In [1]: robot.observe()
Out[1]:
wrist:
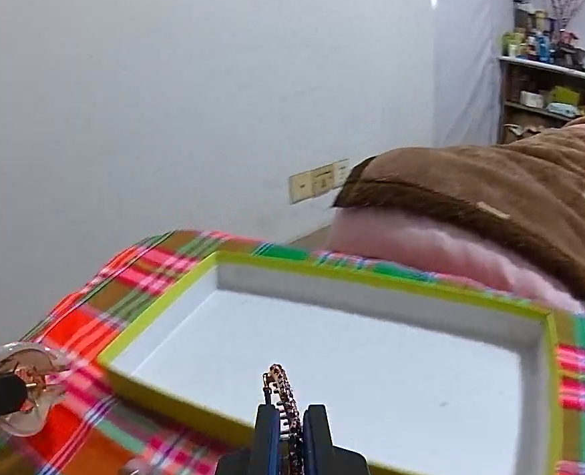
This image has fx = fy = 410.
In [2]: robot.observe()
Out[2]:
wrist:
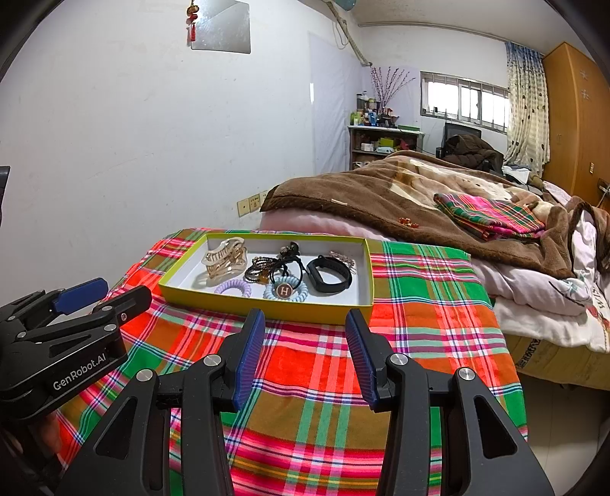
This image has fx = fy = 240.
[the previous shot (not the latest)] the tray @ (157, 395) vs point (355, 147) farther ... Point (355, 147).
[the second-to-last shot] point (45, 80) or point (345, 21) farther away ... Point (345, 21).
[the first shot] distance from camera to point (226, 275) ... 36.1 cm.
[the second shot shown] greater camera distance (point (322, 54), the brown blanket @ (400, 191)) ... Point (322, 54).
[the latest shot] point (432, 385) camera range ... 6.5 cm.
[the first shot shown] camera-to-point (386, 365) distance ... 25.9 cm.
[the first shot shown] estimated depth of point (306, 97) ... 120.0 cm.
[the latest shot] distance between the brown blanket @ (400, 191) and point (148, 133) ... 99.1 cm.
